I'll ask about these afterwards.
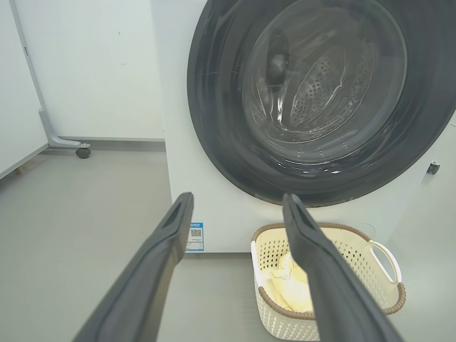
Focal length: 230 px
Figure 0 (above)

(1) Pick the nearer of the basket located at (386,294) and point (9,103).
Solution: the basket located at (386,294)
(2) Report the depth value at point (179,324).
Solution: 50.6 cm
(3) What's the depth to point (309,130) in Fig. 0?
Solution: 50.3 cm
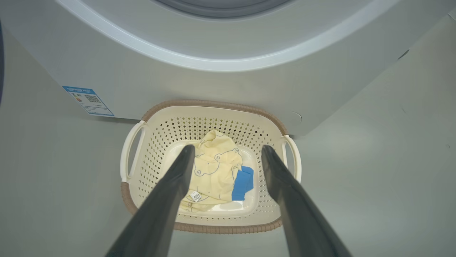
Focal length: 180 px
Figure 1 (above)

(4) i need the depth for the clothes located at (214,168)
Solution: 39.5 cm
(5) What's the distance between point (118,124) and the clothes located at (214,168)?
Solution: 28.2 cm
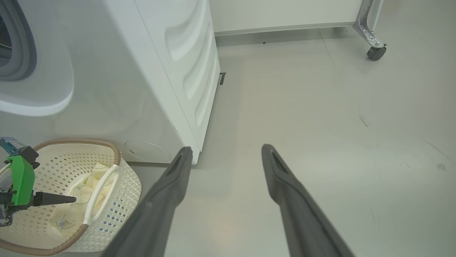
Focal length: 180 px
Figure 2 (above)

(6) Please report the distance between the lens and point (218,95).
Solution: 65.7 cm
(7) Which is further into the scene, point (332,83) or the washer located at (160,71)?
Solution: point (332,83)
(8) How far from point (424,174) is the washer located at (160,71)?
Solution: 60.3 cm
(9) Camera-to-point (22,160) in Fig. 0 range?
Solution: 94.8 cm
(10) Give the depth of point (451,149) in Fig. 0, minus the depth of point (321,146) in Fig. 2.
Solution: 88.4 cm
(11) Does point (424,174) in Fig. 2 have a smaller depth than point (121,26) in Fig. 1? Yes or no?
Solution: no
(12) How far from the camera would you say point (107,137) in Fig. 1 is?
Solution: 43.8 cm
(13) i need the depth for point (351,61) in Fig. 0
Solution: 42.1 cm
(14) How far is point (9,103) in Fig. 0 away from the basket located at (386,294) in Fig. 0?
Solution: 132.0 cm
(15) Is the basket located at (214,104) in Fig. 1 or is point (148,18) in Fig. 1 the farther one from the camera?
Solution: the basket located at (214,104) in Fig. 1
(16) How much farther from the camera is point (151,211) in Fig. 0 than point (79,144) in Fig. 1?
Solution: 38.9 cm
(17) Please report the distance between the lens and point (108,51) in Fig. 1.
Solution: 25.9 cm
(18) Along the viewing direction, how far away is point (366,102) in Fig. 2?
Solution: 54.7 cm
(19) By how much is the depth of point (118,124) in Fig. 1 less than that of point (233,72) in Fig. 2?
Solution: 27.7 cm
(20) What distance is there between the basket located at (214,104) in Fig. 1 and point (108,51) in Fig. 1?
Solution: 19.6 cm
